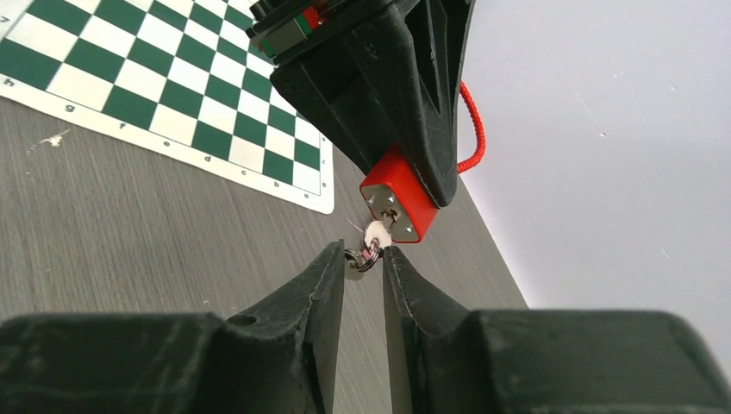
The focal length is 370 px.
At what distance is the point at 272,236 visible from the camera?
36.9 cm

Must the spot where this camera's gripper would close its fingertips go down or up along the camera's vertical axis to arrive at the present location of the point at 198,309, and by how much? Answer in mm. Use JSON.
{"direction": "down", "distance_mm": 62}

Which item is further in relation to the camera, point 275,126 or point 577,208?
point 577,208

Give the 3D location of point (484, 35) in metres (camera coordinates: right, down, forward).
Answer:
(0.217, -0.320, 0.687)

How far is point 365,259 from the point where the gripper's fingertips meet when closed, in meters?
0.005

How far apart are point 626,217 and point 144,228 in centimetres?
63.5

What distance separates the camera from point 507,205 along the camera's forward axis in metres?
0.684

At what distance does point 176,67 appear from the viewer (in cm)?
38.7

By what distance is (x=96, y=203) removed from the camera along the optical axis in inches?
10.93

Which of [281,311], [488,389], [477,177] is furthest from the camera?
[477,177]

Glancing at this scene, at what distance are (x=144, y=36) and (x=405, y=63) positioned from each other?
0.377m

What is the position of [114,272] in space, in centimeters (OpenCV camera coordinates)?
(-18.1, 4.6, 26.4)

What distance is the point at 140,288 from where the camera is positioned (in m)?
0.271

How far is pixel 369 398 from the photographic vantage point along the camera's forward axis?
1.161 feet

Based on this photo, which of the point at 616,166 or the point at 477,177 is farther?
the point at 477,177

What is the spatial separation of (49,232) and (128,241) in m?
0.046

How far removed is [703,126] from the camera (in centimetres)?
50.3

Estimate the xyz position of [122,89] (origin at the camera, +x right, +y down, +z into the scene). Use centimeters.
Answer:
(-22.2, -10.8, 33.5)

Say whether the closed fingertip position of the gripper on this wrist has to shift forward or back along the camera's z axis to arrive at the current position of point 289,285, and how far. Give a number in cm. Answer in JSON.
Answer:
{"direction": "back", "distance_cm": 5.3}

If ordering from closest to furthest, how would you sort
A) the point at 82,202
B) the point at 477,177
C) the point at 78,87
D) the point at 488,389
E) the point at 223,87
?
the point at 488,389 < the point at 82,202 < the point at 78,87 < the point at 223,87 < the point at 477,177

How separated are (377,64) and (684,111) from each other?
0.595m

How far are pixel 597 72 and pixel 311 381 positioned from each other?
26.45 inches

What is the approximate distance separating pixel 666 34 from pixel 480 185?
1.138ft

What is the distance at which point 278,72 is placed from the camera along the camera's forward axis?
0.149 m

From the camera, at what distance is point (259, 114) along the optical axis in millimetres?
436

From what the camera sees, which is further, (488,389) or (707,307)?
(707,307)

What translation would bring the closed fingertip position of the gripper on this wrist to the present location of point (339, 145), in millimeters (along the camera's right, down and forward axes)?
(-9, -44, 14)
